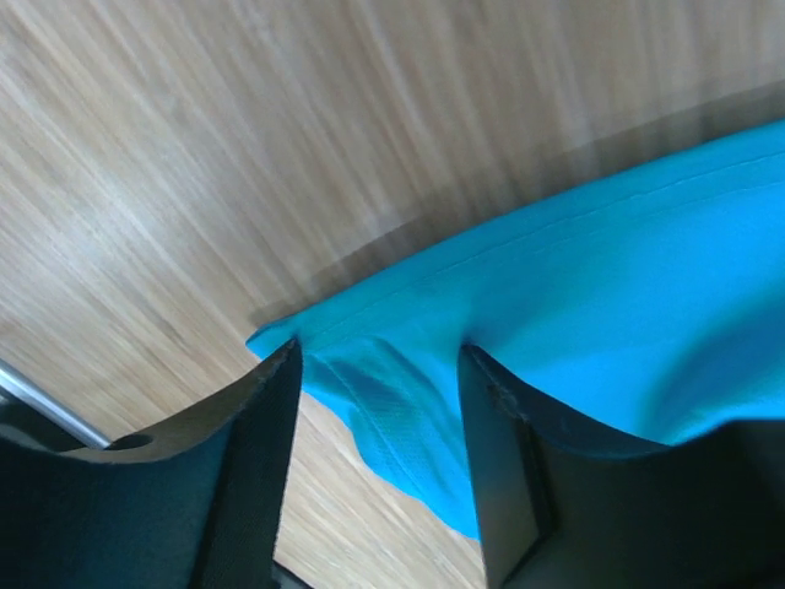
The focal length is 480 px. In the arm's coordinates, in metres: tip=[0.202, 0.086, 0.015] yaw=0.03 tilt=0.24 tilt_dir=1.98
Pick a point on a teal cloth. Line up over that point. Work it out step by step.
Teal cloth: pixel (628, 293)
Spot straight below the gripper: (383, 354)
Offset right in the picture ~ 0.066 m
Offset up in the picture ~ 0.029 m
Picture right, in the arm's axes = (cos(yaw), sin(yaw)) = (cos(0.03), sin(0.03)) = (1.000, 0.030)
Picture up, in the arm's axes = (-sin(yaw), cos(yaw)) = (-0.030, 1.000)
Move = offset right * picture right + offset up * picture up = 0.066 * (1.000, 0.030) + 0.029 * (-0.030, 1.000) = (0.065, 0.031) m
Goal = tip + move = (0.202, 0.086) + (0.065, 0.031) = (0.267, 0.117) m
Distance to move = sqrt(0.065**2 + 0.031**2) = 0.072 m
Lined up to begin with (within 0.02 m)? 0.072 >= 0.02, so no
